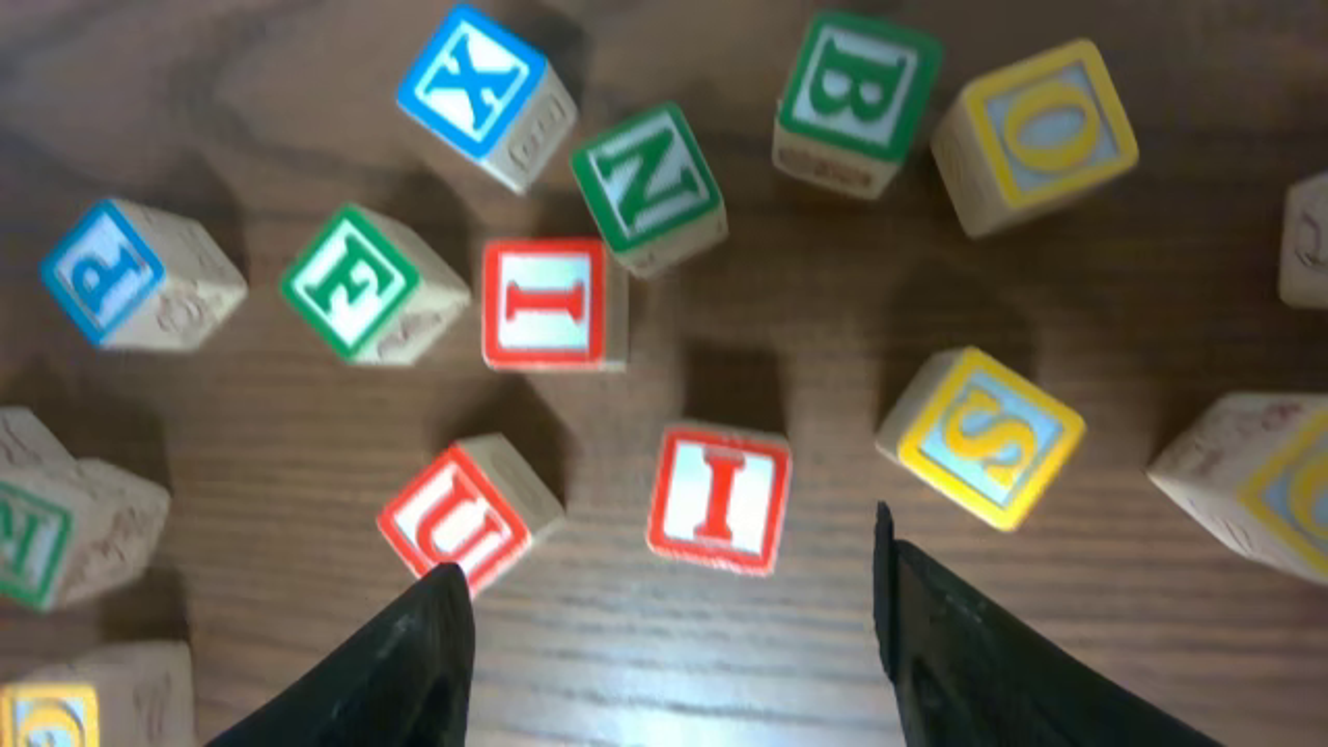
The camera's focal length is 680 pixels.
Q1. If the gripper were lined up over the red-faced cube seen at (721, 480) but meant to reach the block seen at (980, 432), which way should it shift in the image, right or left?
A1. Right

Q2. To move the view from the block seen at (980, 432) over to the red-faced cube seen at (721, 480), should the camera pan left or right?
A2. Left

